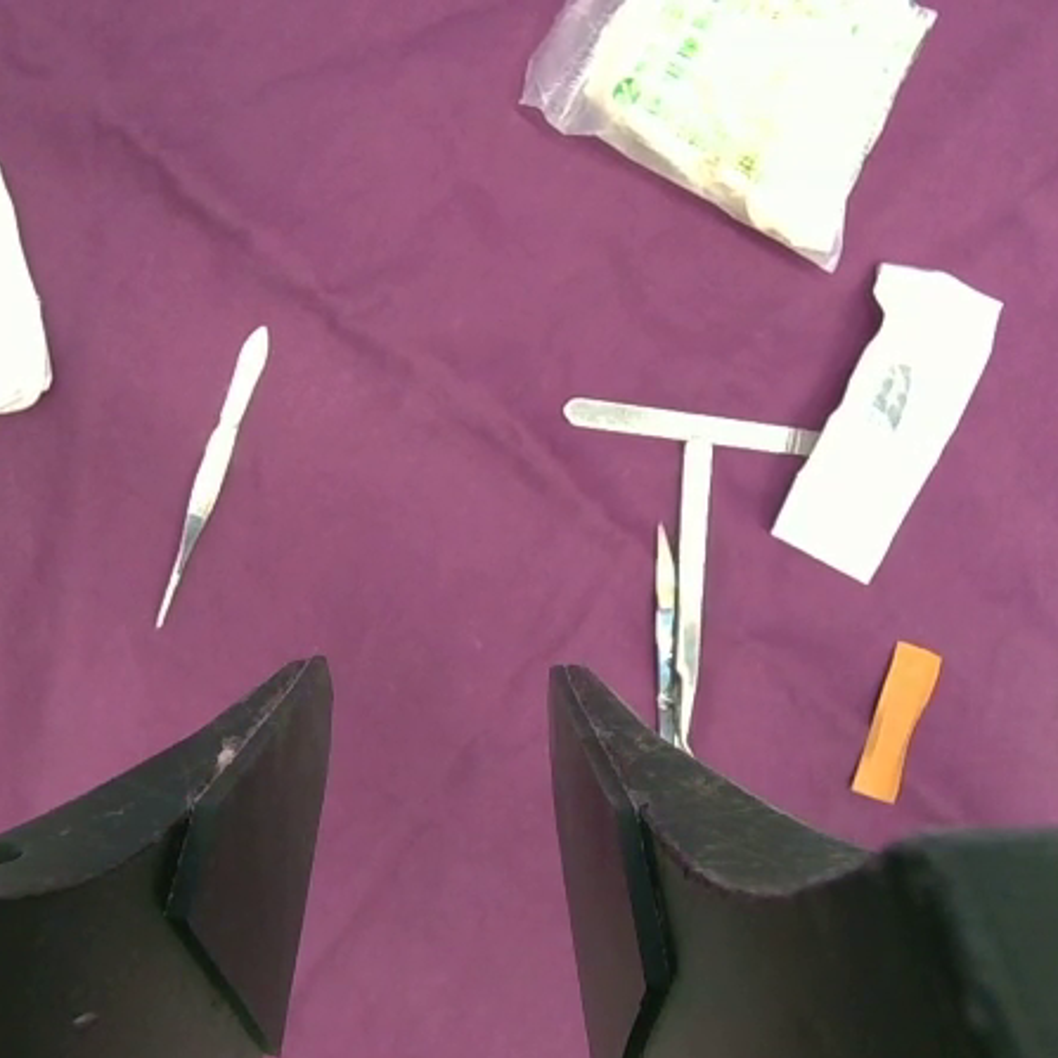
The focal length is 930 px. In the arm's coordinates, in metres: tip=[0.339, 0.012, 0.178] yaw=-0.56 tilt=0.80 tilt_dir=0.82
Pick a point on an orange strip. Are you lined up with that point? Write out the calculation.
Orange strip: at (917, 668)
Where the gripper would land if lowered vertically: (363, 577)
Offset right in the image ~ 0.211 m
Offset up in the image ~ -0.040 m
Image right, in the arm's axes = (cos(yaw), sin(yaw)) = (cos(-0.56), sin(-0.56)) = (0.847, -0.531)
Image up, in the arm's axes = (-sin(yaw), cos(yaw)) = (0.531, 0.847)
Move = offset right * image right + offset up * image up = 0.211 * (0.847, -0.531) + (-0.040) * (0.531, 0.847) = (0.157, -0.146) m
New position = tip + move = (0.339, 0.012) + (0.157, -0.146) = (0.496, -0.134) m
Length of the move = sqrt(0.157**2 + (-0.146)**2) = 0.214 m
Lined up (within 0.02 m)? 0.214 >= 0.02, so no
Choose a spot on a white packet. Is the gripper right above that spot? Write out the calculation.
White packet: at (753, 100)
Where the gripper would land if lowered vertically: (363, 577)
Offset right in the image ~ 0.119 m
Offset up in the image ~ 0.148 m
Image right, in the arm's axes = (cos(yaw), sin(yaw)) = (cos(-0.56), sin(-0.56)) = (0.847, -0.531)
Image up, in the arm's axes = (-sin(yaw), cos(yaw)) = (0.531, 0.847)
Move = offset right * image right + offset up * image up = 0.119 * (0.847, -0.531) + 0.148 * (0.531, 0.847) = (0.179, 0.062) m
New position = tip + move = (0.339, 0.012) + (0.179, 0.062) = (0.518, 0.074) m
Length of the move = sqrt(0.179**2 + 0.062**2) = 0.189 m
Lined up (within 0.02 m)? 0.189 >= 0.02, so no
